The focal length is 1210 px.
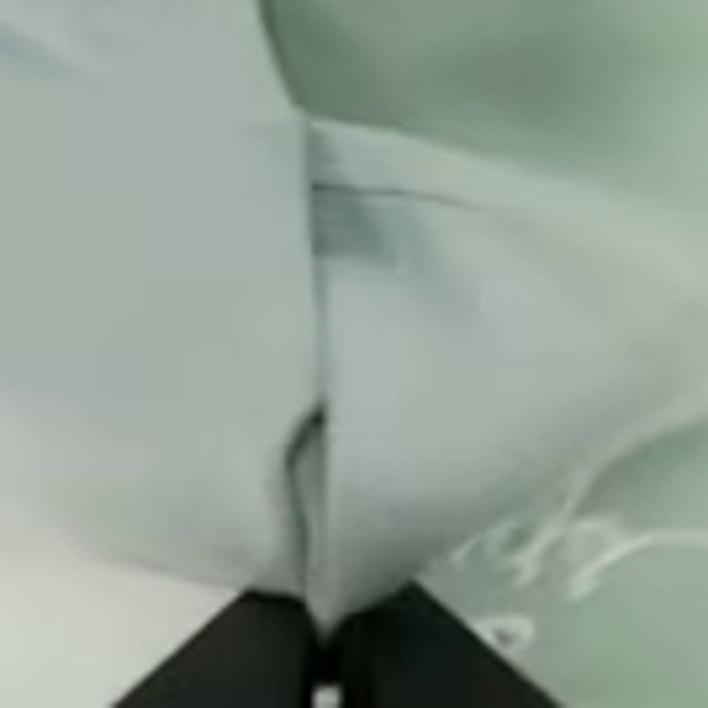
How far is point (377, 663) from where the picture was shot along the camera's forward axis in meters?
0.153

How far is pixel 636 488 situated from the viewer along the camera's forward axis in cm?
26.8

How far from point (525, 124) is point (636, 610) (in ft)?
0.385

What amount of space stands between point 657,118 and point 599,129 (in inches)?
0.44

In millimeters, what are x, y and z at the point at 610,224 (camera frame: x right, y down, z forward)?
(50, -25, 238)

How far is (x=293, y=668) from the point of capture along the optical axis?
5.87 inches

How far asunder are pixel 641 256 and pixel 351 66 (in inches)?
2.71

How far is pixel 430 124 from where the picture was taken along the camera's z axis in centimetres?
24.3

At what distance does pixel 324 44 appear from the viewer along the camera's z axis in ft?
0.793

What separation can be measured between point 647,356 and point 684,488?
0.035 m

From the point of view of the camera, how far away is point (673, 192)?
232 millimetres

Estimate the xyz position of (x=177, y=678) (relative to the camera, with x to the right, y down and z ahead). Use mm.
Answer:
(-21, 38, 141)

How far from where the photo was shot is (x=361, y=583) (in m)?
0.178

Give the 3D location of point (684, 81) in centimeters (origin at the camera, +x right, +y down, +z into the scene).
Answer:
(6.0, -4.9, 22.1)

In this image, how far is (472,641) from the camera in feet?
0.506

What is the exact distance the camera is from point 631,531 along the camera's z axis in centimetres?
27.4

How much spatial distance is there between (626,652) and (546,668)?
0.020m
